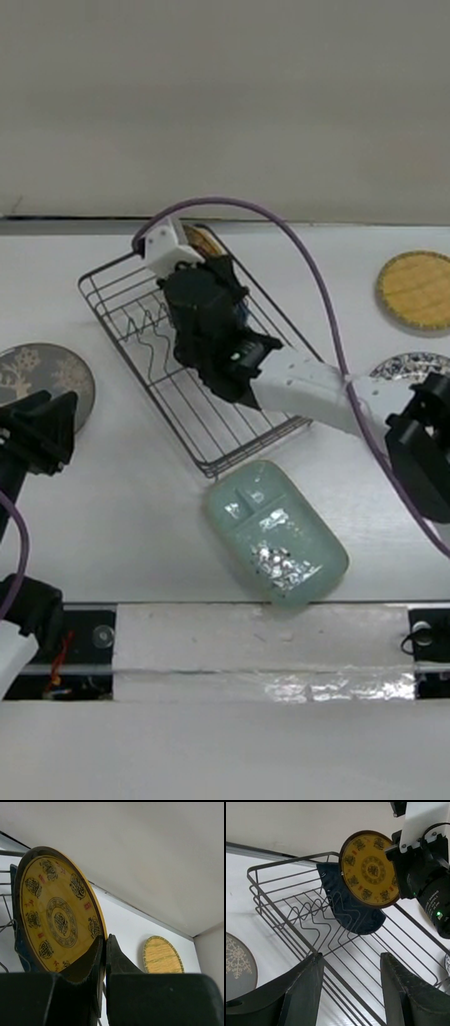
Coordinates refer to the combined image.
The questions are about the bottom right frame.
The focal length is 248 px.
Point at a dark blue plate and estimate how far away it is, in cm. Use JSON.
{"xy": [349, 914], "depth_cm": 57.0}
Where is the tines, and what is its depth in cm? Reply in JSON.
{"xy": [313, 914], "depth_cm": 59.3}
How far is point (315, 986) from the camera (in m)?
0.125
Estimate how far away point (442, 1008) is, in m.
0.067
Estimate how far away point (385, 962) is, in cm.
12.7
